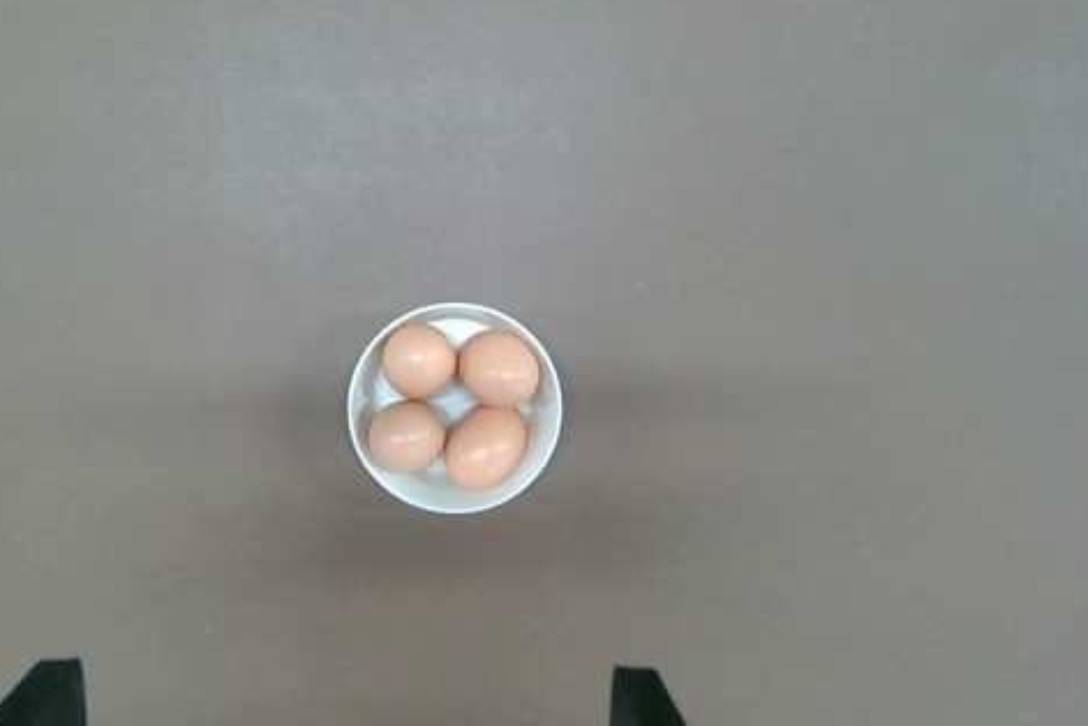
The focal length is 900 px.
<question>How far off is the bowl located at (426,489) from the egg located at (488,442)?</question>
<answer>Approximately 4.6 cm.</answer>
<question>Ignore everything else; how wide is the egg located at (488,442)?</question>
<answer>Around 4.6 cm, I'd say.</answer>
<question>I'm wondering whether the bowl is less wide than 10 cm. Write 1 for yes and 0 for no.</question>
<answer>0</answer>
